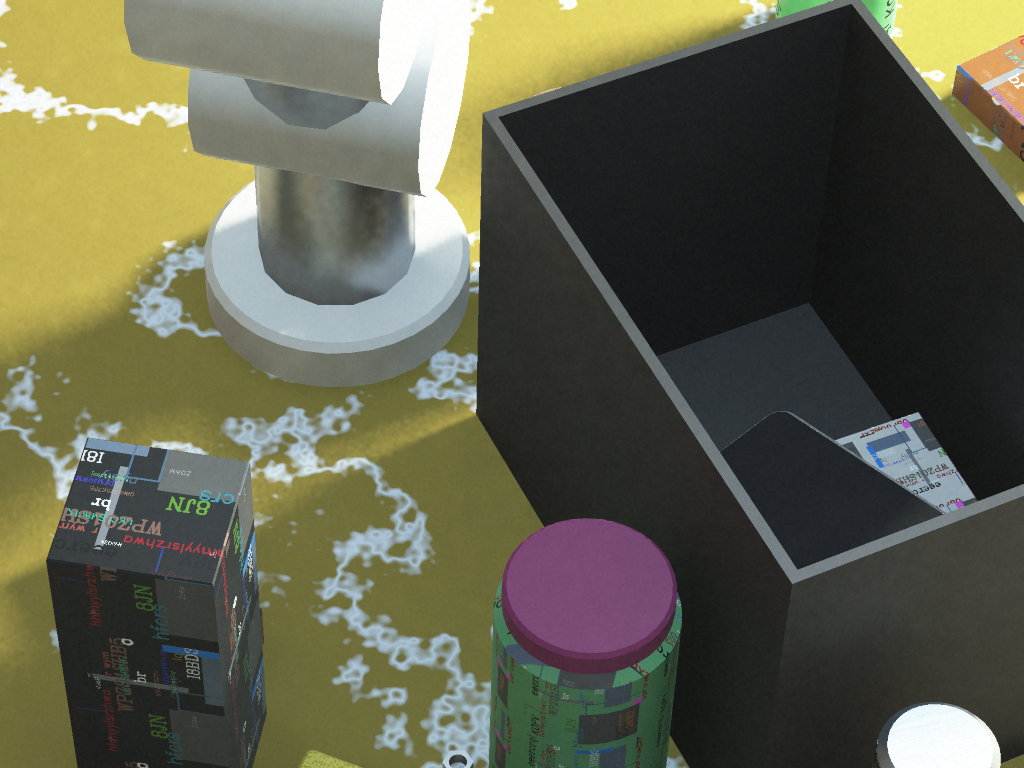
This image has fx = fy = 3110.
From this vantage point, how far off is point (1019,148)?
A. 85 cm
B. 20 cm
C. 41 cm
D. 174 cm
D.
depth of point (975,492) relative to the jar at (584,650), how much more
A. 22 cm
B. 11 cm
A.
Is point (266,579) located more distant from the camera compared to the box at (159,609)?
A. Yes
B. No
A.
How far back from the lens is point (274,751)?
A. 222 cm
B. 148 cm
B.
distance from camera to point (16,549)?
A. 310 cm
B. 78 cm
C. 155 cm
C.
